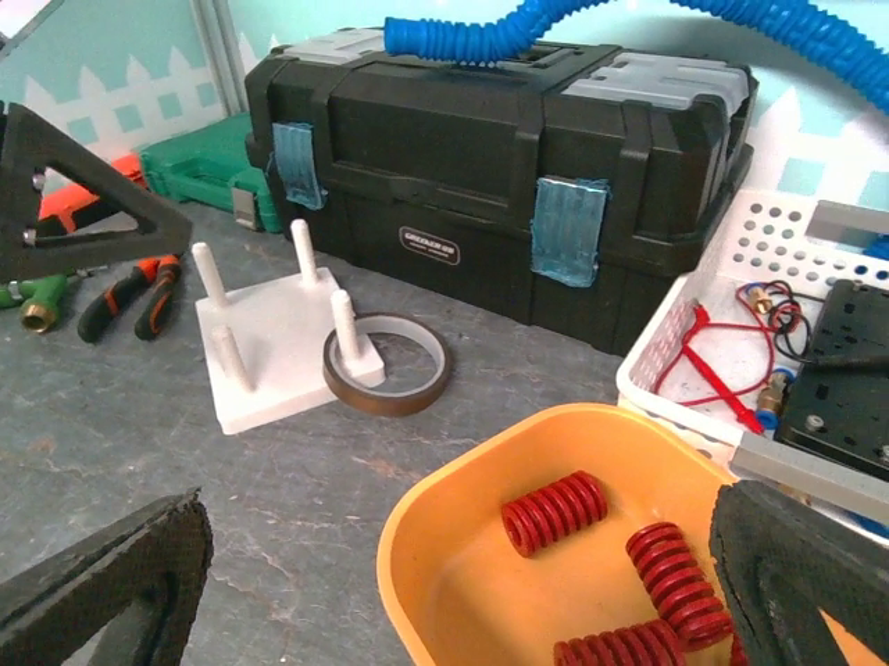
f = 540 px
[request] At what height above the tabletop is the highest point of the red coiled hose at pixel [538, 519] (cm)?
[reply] 3.1 cm
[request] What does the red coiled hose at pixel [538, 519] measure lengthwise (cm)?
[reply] 5.6 cm
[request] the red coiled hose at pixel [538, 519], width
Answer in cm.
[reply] 2.6 cm
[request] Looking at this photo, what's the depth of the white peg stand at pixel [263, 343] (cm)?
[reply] 42.3 cm
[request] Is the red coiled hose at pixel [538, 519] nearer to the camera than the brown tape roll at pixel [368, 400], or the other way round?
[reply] the red coiled hose
